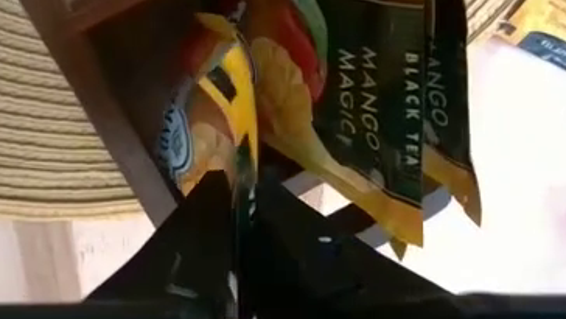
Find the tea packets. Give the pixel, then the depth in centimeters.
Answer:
(370, 69), 11.0 centimeters

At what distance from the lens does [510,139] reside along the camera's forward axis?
0.846 feet

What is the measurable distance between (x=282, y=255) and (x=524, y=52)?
196mm

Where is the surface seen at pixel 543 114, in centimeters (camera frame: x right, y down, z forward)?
(12.0, -2.2, 25.8)

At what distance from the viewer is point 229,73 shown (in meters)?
0.102

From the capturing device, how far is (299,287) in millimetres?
71

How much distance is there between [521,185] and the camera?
0.911 ft

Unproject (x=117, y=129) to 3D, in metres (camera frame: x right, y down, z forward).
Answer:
(-0.043, -0.008, 0.126)

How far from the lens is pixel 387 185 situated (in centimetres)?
11.6

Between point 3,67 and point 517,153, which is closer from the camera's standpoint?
point 3,67

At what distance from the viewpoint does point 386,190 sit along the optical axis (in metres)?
0.116

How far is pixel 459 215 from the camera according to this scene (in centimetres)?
27.0

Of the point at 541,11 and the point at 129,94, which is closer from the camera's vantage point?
the point at 129,94

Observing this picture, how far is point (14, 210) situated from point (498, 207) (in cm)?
22.9

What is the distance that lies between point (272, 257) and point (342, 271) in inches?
0.70

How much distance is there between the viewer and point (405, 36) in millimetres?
104

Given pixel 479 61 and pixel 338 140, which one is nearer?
pixel 338 140

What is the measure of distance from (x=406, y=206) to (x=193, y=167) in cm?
4.7
